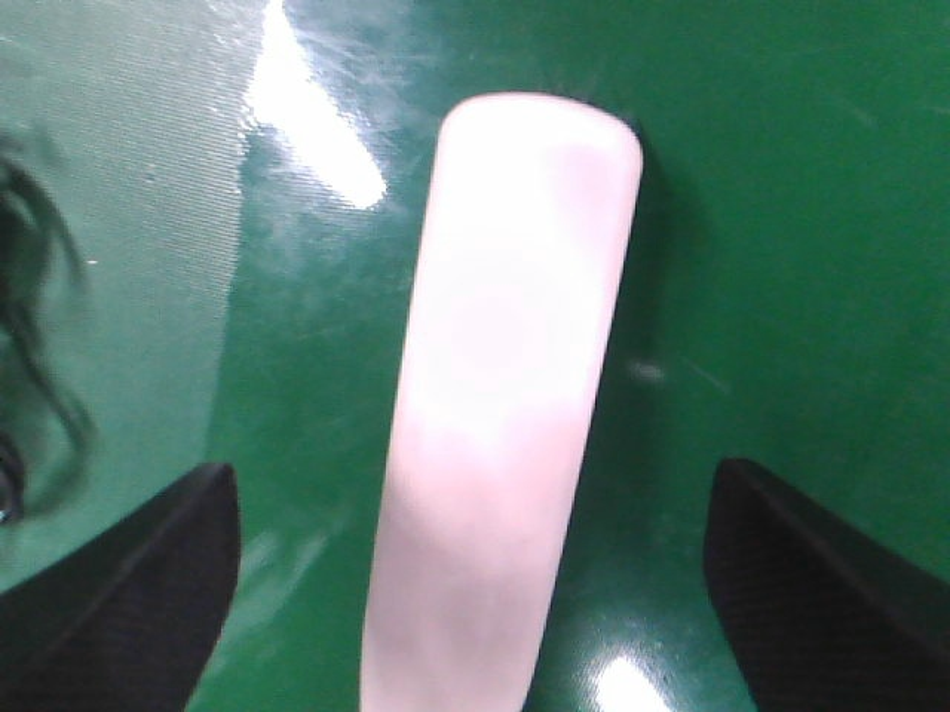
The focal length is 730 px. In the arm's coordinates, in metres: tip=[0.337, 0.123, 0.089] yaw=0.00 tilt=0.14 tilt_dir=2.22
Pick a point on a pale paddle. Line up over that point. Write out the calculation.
Pale paddle: at (505, 373)
Where the gripper would land: (484, 454)
Gap right in the image ≈ 0.003 m
Gap up in the image ≈ 0.017 m
Image right, in the arm's axes = (cos(yaw), sin(yaw)) = (cos(0.00), sin(0.00)) = (1.000, 0.000)
Image up, in the arm's axes = (-sin(yaw), cos(yaw)) = (0.000, 1.000)
Move = gap right · image right + gap up · image up = 0.003 · (1.000, 0.000) + 0.017 · (0.000, 1.000) = (0.003, 0.017) m
Goal = tip + move = (0.337, 0.123) + (0.003, 0.017) = (0.340, 0.140) m
Length of the move = √(0.003² + 0.017²) = 0.017 m
Already lined up (within 0.02 m)? 0.017 < 0.02, so yes
